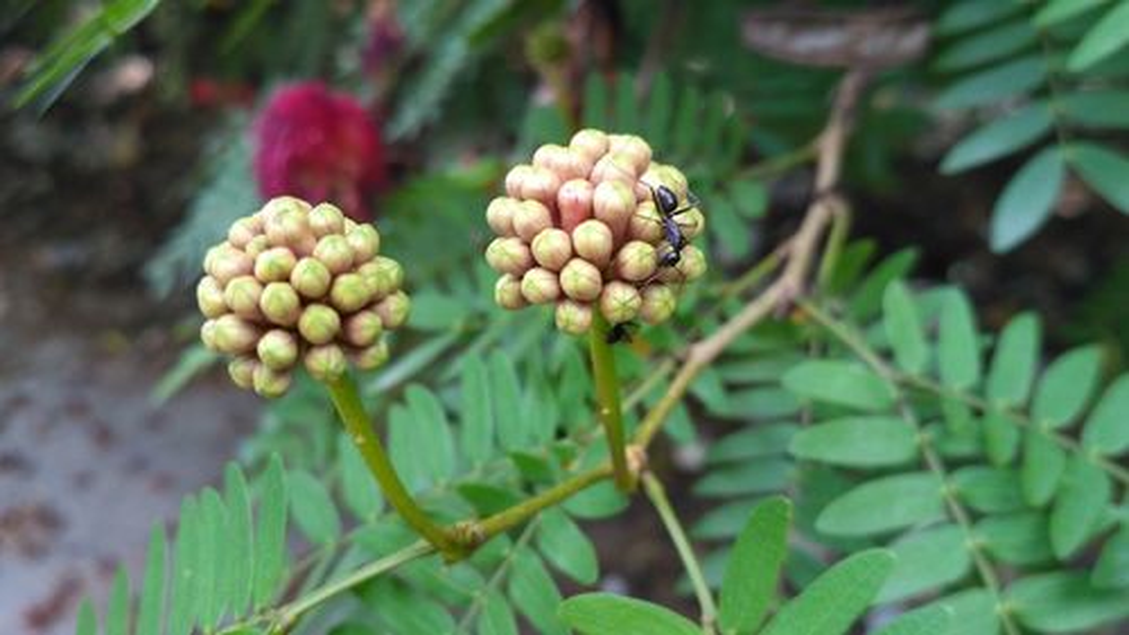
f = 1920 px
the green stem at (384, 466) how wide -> 0.002 m
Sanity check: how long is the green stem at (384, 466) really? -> 0.021 m
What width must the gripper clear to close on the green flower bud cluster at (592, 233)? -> 0.019 m
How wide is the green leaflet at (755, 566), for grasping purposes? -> 0.005 m
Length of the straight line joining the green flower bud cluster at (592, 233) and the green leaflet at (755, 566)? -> 0.038 m
